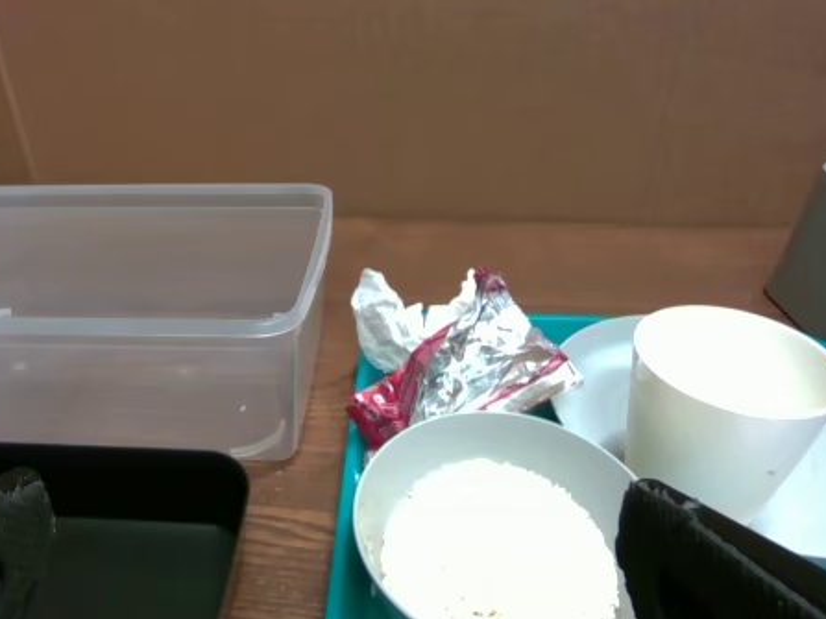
With a barrier placed midway between the cup and the foil wrapper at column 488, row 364, which side of it in the image, right or left, would the arm reach to grab the cup? -> right
If the cup slid into the foil wrapper, which way would the foil wrapper get knocked from the camera's view, left or right? -> left
